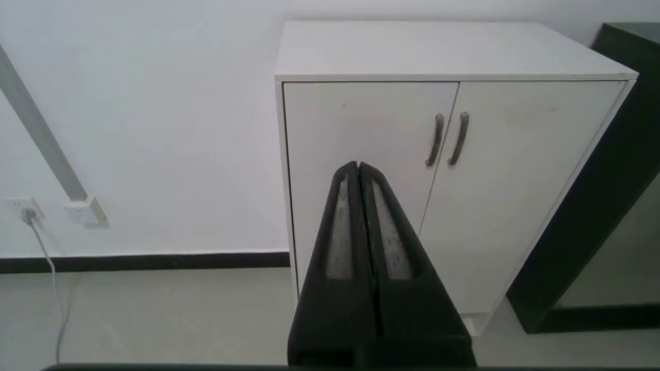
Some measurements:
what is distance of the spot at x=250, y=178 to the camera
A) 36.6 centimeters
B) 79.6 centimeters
B
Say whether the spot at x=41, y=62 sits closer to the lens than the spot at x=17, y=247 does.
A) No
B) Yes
B
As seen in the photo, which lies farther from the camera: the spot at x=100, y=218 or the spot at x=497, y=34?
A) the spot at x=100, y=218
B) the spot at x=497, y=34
A
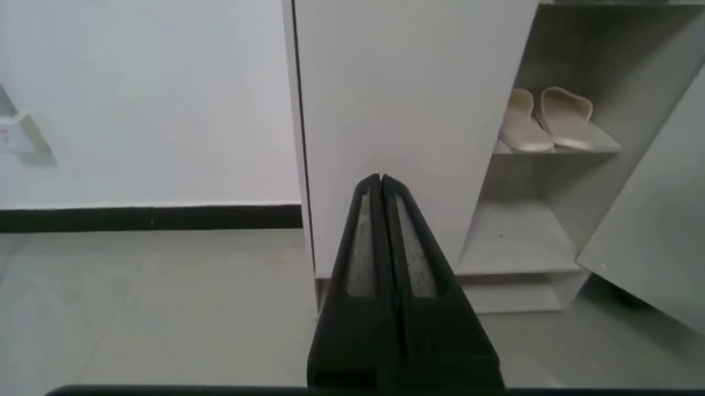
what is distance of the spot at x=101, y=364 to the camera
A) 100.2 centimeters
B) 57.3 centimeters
B
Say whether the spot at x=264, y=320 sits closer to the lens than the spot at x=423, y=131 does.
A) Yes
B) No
B
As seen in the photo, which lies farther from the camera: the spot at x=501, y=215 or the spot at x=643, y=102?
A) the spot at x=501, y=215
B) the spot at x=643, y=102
A
